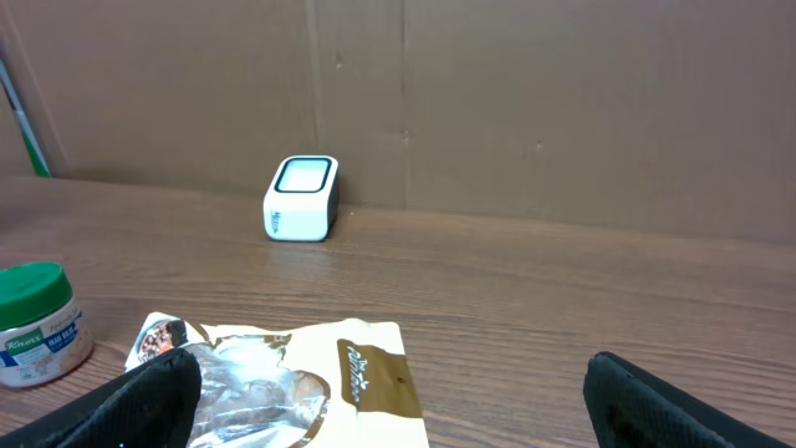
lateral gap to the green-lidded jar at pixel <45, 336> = 0.28m left
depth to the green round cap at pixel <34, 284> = 0.32m
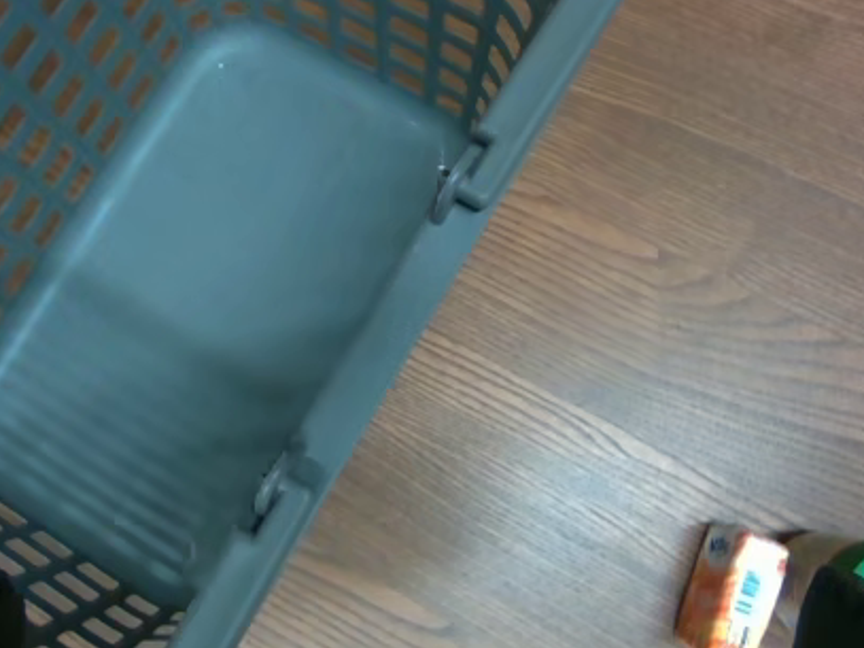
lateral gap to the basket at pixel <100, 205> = 0.20m left
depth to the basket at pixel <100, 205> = 0.46m
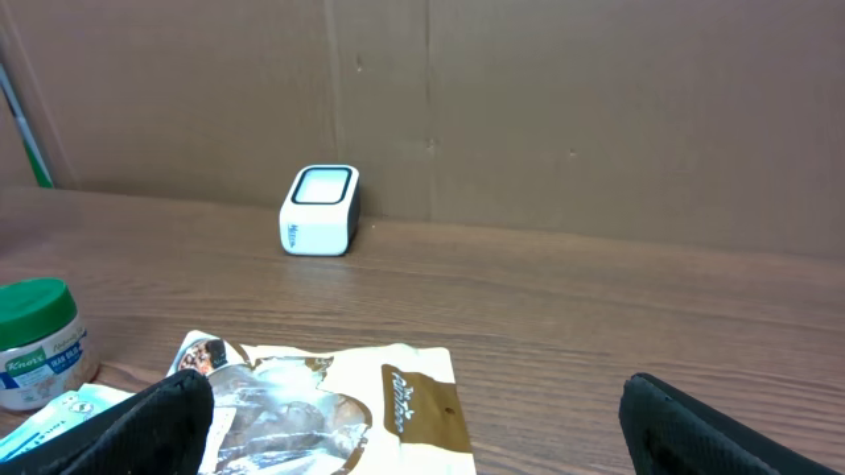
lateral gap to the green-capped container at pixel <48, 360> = 0.28m left
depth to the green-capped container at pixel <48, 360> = 0.32m
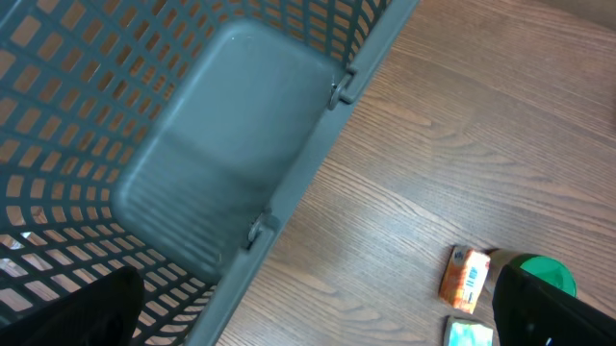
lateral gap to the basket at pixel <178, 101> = 0.20m left
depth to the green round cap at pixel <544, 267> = 0.35m
